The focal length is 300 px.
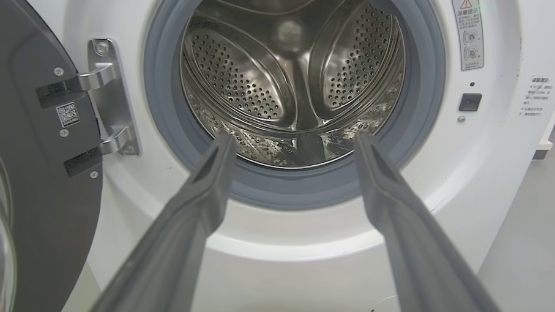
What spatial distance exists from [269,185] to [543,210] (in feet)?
2.945

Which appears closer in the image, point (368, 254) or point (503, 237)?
point (368, 254)

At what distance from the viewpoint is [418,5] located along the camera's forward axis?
0.918ft

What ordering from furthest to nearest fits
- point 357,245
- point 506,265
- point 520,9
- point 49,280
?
point 506,265 → point 357,245 → point 49,280 → point 520,9

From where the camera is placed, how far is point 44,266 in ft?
1.056

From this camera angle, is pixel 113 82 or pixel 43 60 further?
pixel 113 82

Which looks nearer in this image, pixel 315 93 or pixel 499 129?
pixel 499 129

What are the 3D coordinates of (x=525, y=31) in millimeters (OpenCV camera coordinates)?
(253, -125, 270)

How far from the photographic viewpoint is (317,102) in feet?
2.678

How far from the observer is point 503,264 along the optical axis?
27.64 inches

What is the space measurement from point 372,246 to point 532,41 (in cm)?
32.6

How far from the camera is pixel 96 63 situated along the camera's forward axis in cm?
32.6

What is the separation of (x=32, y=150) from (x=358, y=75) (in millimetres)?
705

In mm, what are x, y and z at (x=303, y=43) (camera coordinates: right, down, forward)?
(65, -282, 731)

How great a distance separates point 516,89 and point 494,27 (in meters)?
0.074

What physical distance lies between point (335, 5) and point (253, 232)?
21.36 inches

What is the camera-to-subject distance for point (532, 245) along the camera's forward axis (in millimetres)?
740

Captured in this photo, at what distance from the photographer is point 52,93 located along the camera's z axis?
0.284 meters

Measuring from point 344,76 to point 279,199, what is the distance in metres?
0.482

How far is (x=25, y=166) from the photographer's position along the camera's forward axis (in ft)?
0.916

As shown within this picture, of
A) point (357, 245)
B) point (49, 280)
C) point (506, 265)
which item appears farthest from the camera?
point (506, 265)

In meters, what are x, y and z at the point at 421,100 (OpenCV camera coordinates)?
(0.171, -0.065, 0.339)

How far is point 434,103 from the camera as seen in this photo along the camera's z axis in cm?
33.8
